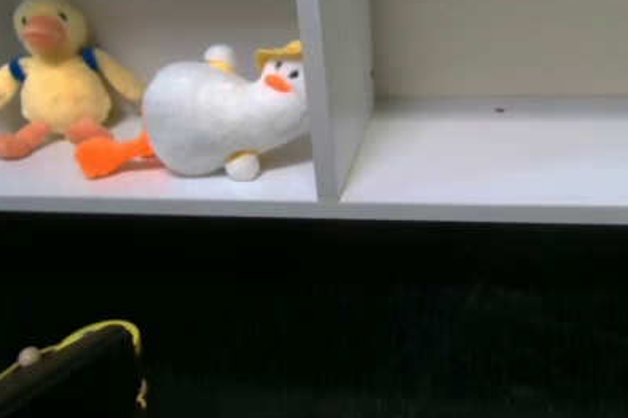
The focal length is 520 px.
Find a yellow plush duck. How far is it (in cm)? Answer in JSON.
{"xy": [43, 78], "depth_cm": 41.2}
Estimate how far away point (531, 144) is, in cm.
39.0
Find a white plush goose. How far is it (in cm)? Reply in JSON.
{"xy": [215, 115], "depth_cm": 33.1}
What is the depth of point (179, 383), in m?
0.315
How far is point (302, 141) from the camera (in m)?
0.396
